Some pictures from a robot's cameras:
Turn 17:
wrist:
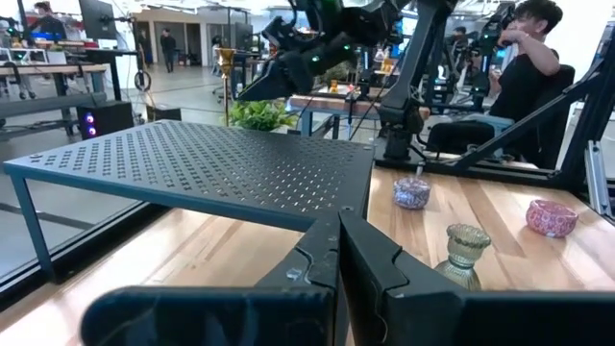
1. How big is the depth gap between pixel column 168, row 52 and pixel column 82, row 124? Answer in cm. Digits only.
138.7
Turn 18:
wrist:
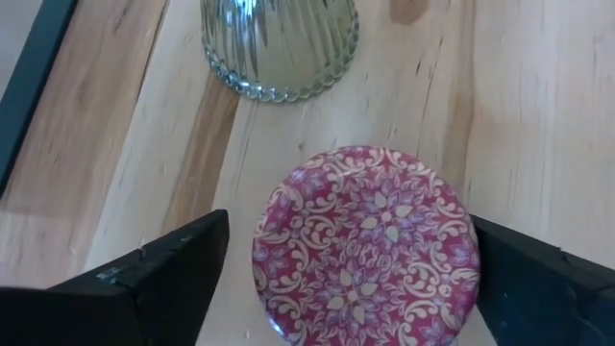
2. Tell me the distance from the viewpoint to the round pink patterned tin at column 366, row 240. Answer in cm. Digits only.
8.6
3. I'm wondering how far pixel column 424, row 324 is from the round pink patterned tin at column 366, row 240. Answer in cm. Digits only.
2.7
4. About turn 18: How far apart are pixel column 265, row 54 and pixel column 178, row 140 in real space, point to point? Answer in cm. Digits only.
5.1
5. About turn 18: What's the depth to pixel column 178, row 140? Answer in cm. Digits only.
12.9
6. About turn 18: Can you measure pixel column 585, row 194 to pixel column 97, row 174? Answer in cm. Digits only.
19.7
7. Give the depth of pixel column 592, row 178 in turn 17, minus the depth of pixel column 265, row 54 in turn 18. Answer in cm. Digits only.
49.7
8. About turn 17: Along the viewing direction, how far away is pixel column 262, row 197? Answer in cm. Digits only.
24.6
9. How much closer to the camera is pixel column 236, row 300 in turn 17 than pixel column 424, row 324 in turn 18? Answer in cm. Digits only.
4.7
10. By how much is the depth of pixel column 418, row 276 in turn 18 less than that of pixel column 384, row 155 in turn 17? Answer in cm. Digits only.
66.2
